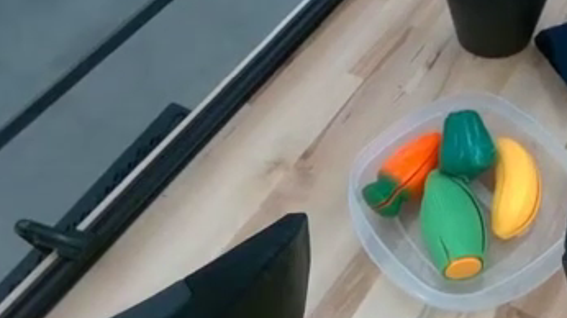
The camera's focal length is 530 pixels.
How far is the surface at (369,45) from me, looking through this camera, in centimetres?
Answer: 57.9
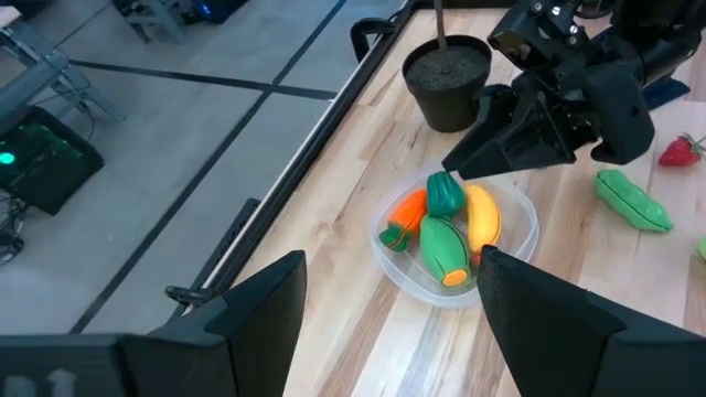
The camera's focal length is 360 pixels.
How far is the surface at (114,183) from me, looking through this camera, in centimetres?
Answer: 220.8
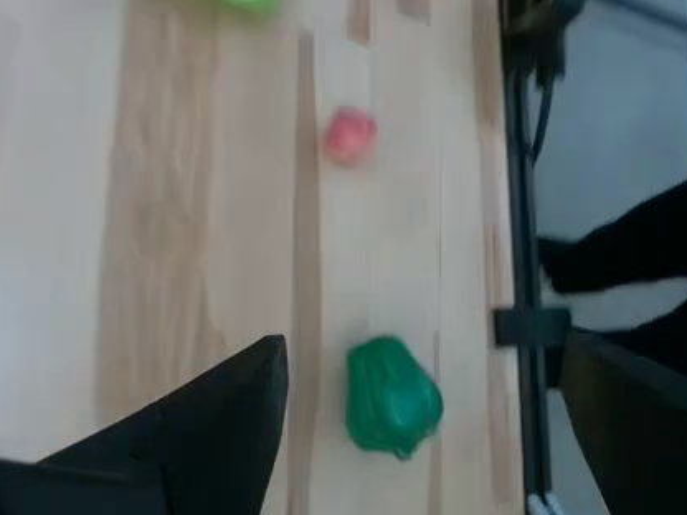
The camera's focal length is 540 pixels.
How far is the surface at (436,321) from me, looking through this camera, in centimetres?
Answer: 30.8
